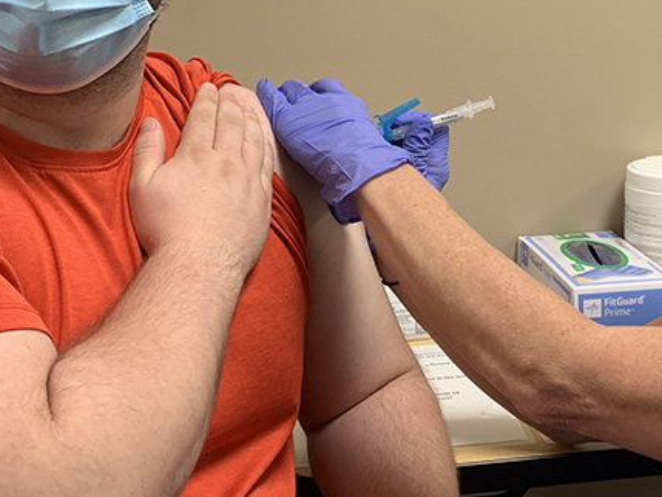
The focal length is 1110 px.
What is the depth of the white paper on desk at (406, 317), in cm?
183.5
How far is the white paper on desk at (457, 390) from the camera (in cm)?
153.5
